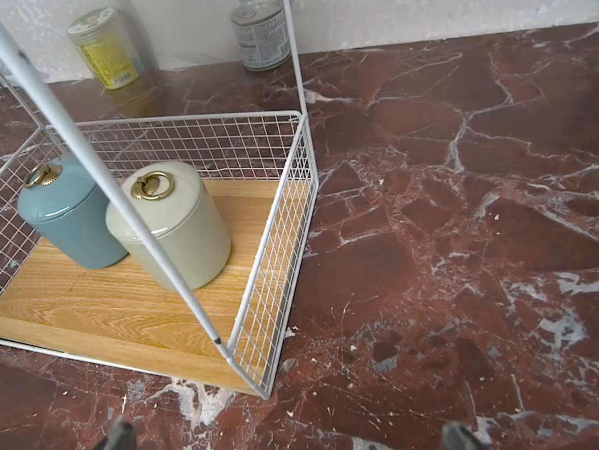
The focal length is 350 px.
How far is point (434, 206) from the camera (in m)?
0.31
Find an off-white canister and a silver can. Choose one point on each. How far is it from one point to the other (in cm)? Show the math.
Off-white canister: at (164, 188), depth ≈ 25.4 cm
Silver can: at (257, 17), depth ≈ 46.3 cm
Difference across the image ≈ 24.4 cm
Depth difference = 46.3 - 25.4 = 20.9 cm
Total distance = √(difference across the image² + depth difference²) = √(24.4² + 20.9²) = 32.1 cm
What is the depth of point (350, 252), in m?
0.30
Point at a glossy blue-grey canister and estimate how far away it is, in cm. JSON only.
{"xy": [60, 203], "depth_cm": 28.7}
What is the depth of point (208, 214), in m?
0.28
